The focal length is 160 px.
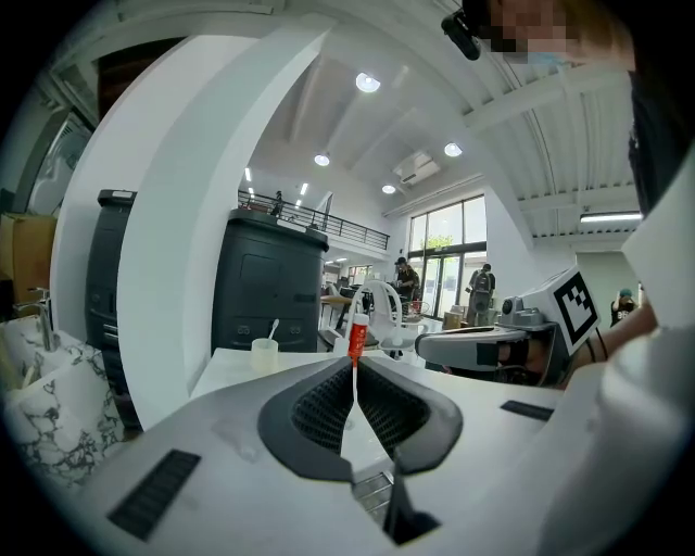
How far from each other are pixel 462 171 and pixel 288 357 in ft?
20.697

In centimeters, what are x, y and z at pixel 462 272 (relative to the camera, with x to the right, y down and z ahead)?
(373.2, -17.8, 483.3)

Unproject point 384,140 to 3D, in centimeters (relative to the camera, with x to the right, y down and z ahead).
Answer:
(107.7, -421.0, 411.2)

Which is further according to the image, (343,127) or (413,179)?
(413,179)

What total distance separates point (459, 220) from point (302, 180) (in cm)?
580.7

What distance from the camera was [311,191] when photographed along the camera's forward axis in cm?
562.4

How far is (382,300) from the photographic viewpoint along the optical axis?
1.273 metres

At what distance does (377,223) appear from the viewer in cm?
707.6

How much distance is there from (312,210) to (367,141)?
10.109 feet

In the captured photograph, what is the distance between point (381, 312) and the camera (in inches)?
53.16

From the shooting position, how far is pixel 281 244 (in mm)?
675

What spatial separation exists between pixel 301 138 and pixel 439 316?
7.695 m

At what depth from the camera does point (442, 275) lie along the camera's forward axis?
546.1cm

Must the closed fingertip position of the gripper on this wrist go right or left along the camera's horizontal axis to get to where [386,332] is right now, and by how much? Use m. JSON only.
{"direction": "right", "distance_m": 0.266}

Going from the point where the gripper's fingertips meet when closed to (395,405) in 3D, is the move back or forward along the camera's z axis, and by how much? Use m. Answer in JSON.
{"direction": "back", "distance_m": 0.042}

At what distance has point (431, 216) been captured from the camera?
6.089 meters

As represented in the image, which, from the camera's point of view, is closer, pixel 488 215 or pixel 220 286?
pixel 220 286

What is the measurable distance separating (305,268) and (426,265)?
626.3 centimetres

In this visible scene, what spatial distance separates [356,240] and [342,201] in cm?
166.6

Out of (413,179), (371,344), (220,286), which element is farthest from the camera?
(413,179)

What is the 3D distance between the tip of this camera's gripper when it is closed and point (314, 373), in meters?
0.040

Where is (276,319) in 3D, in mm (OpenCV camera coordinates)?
(-322, 186, 670)

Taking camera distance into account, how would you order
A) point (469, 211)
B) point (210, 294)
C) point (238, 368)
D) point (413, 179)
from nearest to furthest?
point (238, 368)
point (210, 294)
point (469, 211)
point (413, 179)

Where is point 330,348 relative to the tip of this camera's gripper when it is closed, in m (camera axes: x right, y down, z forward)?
(-0.127, 0.386, 0.854)

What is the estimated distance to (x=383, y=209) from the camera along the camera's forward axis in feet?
23.382

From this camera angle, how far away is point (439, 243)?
5.695 metres

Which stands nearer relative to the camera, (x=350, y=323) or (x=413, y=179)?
(x=350, y=323)
